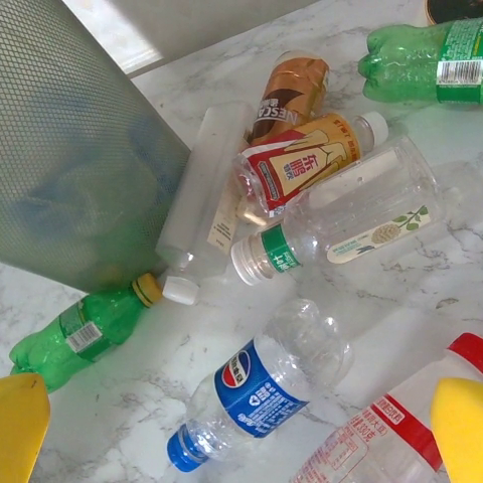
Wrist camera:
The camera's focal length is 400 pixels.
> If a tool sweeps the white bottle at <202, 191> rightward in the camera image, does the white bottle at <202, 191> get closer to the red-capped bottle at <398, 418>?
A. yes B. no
A
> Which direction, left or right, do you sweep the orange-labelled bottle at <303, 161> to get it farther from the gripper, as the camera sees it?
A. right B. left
A
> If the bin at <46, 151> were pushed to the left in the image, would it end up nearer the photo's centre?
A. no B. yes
A
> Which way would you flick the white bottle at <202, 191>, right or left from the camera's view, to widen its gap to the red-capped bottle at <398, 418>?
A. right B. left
B
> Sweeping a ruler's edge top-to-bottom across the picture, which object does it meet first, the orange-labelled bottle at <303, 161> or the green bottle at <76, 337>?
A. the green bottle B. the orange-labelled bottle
B
